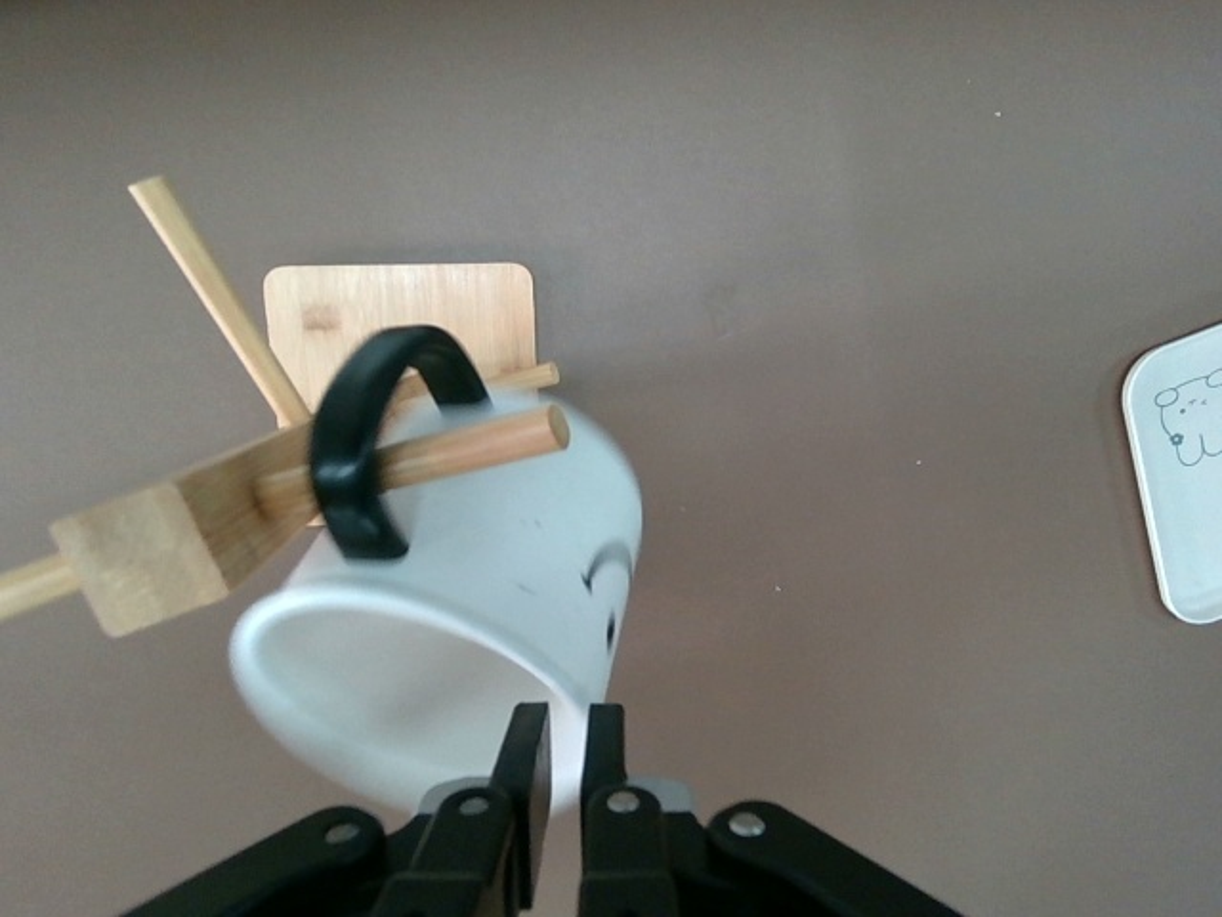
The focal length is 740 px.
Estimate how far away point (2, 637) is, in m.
0.468
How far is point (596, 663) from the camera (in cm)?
18.1
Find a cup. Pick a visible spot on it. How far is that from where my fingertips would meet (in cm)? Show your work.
Where the fingertips would meet: pixel (570, 746), depth ≈ 16.4 cm
Cup: pixel (392, 658), depth ≈ 21.0 cm
Forward = object depth − fingertip depth = 21.0 − 16.4 = 4.6 cm
Right of the fingertips ≈ -5.4 cm
Down from the fingertips ≈ -0.8 cm
Straight-line distance = √(forward² + right² + down²) = √(4.6² + (-5.4)² + (-0.8)²) = 7.1 cm
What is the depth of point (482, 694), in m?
0.219
